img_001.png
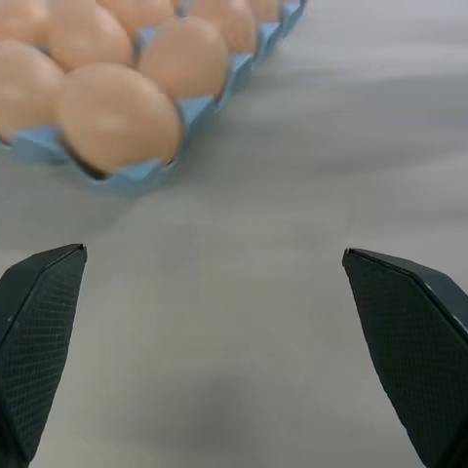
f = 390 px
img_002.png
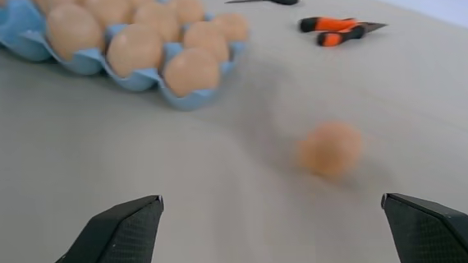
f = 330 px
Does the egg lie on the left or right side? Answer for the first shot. Left.
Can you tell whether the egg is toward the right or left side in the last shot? Left.
